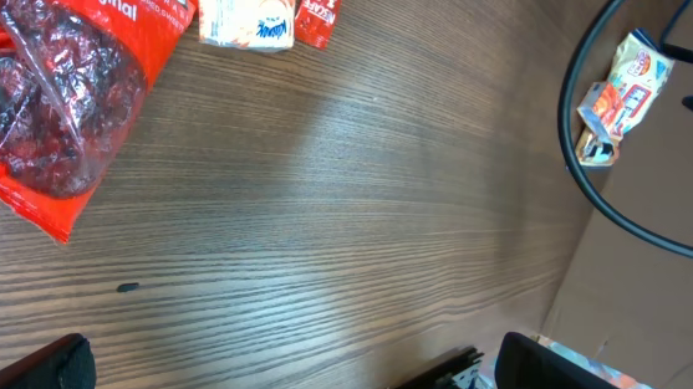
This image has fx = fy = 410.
From the tips of the fingers, how far is it to the glossy red plastic snack bag at x=30, y=64 in centimetres?
Answer:
Around 13.1cm to the glossy red plastic snack bag at x=30, y=64.
